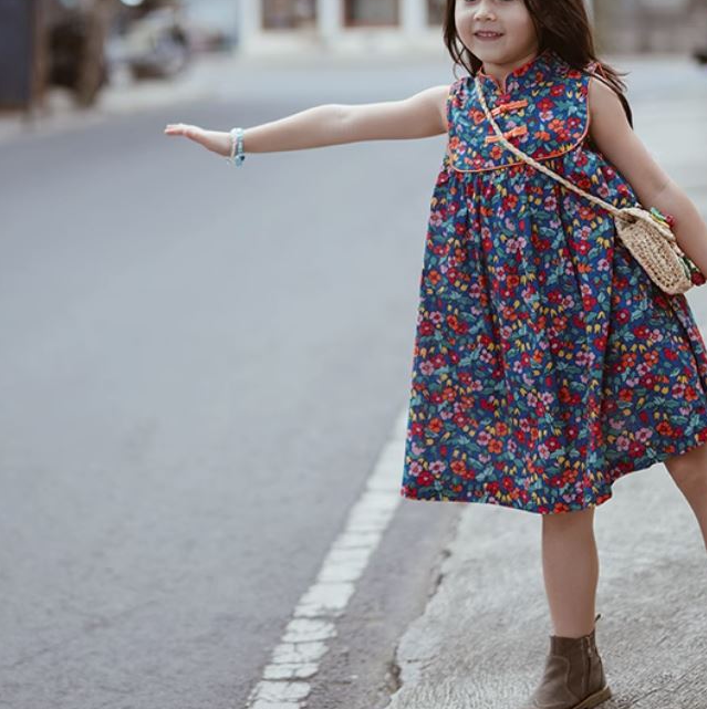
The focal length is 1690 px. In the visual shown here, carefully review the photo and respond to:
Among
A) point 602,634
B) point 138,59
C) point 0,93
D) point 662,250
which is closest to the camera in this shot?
point 662,250

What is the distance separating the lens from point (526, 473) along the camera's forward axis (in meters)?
3.07

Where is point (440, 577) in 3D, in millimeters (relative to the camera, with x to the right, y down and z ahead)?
(223, 570, 4309)

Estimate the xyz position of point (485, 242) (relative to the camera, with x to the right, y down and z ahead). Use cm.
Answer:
(24, -20, 306)

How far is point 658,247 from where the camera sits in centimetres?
296

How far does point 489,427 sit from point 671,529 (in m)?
1.41

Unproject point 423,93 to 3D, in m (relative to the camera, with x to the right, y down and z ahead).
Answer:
(0.14, -0.51, 3.28)

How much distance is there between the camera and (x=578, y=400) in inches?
120

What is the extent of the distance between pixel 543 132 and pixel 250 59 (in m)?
42.6

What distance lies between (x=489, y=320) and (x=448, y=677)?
88 cm

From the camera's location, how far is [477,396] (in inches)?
123

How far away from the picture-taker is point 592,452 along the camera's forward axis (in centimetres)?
301

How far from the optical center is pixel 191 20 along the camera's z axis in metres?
50.3

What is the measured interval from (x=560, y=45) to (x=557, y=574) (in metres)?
0.98

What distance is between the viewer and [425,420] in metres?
3.17

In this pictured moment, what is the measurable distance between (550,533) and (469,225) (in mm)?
600

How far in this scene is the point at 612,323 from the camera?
3.03 meters

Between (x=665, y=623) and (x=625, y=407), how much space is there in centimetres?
85

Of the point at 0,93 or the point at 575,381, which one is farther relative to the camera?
the point at 0,93

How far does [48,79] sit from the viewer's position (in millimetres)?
23133

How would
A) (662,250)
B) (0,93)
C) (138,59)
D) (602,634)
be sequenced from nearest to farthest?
(662,250) < (602,634) < (0,93) < (138,59)

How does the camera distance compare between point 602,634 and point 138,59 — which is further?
point 138,59

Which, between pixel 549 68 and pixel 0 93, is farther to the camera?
pixel 0 93
